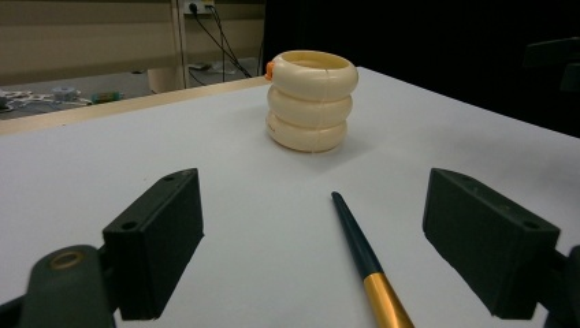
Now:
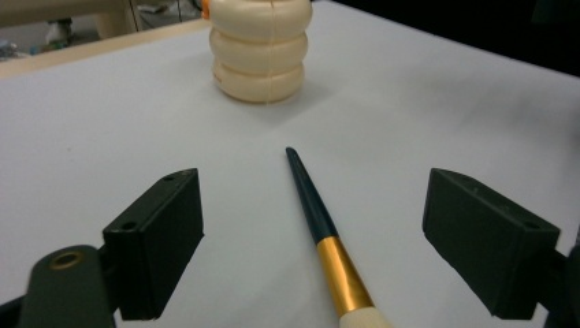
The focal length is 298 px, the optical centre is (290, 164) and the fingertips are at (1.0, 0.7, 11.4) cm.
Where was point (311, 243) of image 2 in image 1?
[356, 274]
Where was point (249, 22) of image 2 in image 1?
[305, 83]
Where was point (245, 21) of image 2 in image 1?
[302, 82]
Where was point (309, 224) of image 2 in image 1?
[355, 260]
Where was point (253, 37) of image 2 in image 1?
[307, 96]
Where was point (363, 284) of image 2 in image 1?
[408, 317]
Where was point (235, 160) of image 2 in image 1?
[285, 200]
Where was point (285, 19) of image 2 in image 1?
[336, 83]
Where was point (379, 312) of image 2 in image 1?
out of view
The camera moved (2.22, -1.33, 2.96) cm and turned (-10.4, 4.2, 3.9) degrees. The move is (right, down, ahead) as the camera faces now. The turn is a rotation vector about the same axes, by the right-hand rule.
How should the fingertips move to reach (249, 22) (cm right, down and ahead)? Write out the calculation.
Match in image 1: (305, 83)
Lens distortion: small
Corrected for the turn = (305, 83) rotated by (10.4, -4.2, -3.9) degrees = (276, 21)
Disparity in x = 276 - 249 = 27 px
Pixels from centre = 276 - 290 = -14 px
Depth = (focal length × move right - pixels from centre × move ahead) / disparity = (298 × 2.22 - (-14) × 2.96) / 27 = (661.56 - (-41.44)) / 27 = 703 / 27 = 26.0 cm
Right of the camera = (x - centre x) × depth / focal length = (249 - 290) × 26.0 / 298 = -3.6 cm
Down from the camera = (y - centre y) × depth / focal length = (22 - 164) × 26.0 / 298 = -12.4 cm
Offset = (right, down, depth) - fingertips = (-3.6, -12.4, 26.0) - (1.0, 0.7, 11.4) = (-4.6, -13.1, 14.6) cm
Between the fingers? no
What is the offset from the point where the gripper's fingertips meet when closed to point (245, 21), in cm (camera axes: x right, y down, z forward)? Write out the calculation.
Match in image 1: (302, 82)
Lens distortion: small
Corrected for the turn = (302, 82) rotated by (10.4, -4.2, -3.9) degrees = (272, 20)
Disparity in x = 272 - 245 = 27 px
Pixels from centre = 272 - 290 = -18 px
Depth = (focal length × move right - pixels from centre × move ahead) / disparity = (298 × 2.22 - (-18) × 2.96) / 27 = (661.56 - (-53.28)) / 27 = 714.84 / 27 = 26.5 cm
Right of the camera = (x - centre x) × depth / focal length = (245 - 290) × 26.5 / 298 = -4.0 cm
Down from the camera = (y - centre y) × depth / focal length = (21 - 164) × 26.5 / 298 = -12.7 cm
Offset = (right, down, depth) - fingertips = (-4.0, -12.7, 26.5) - (1.0, 0.7, 11.4) = (-5.0, -13.4, 15.1) cm
Between the fingers? no
